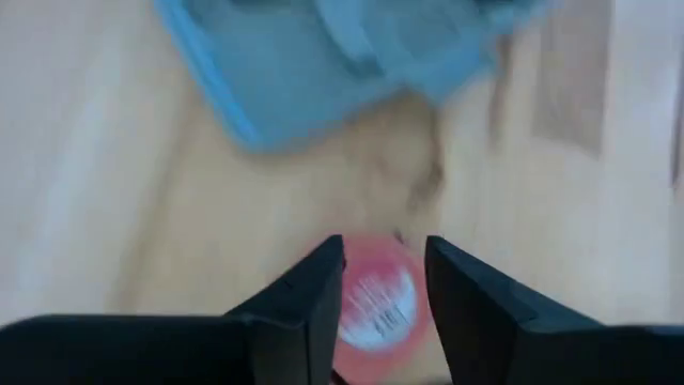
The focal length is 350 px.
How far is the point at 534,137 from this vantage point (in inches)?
7.55

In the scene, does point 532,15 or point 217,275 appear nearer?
point 217,275

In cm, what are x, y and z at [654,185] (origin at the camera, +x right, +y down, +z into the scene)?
(17.7, -0.6, 19.5)

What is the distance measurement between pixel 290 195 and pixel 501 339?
125 mm

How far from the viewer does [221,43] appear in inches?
6.87

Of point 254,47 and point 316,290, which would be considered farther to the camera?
point 254,47

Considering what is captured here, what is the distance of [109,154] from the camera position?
16.3 centimetres

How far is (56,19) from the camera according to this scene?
0.171m

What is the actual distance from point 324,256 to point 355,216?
8.5 cm

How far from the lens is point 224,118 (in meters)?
0.167

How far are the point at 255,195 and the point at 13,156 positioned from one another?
11.2 centimetres

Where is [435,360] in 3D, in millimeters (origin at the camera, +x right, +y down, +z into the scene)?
(44, 79, 166)

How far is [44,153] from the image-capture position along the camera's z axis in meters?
0.160

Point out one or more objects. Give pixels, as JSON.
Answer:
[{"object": "white label", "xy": [379, 305]}]

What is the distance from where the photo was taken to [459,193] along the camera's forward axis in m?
0.181

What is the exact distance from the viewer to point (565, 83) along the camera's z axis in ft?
0.655

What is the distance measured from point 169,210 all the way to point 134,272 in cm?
3.2

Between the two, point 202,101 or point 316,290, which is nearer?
point 316,290
